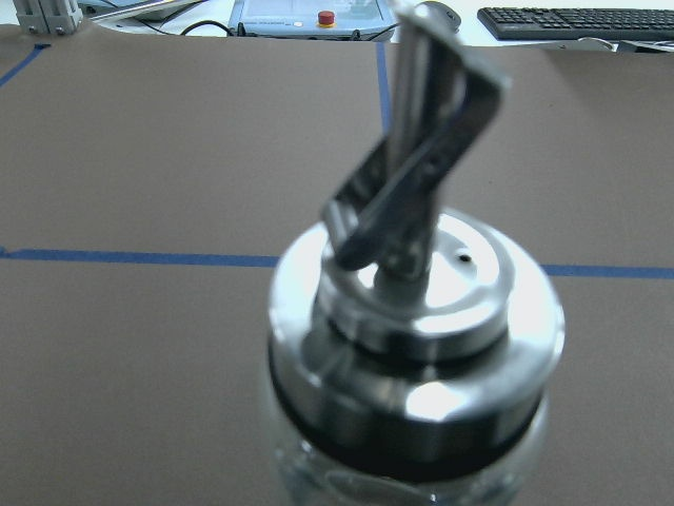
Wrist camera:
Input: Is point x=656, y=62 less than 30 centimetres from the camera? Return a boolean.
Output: false
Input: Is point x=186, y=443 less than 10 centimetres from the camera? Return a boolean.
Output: false
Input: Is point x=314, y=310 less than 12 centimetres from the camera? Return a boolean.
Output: false
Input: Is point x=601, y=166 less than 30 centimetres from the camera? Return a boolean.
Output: false
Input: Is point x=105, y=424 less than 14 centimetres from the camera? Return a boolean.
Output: false
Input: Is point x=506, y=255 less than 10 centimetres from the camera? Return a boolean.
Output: false
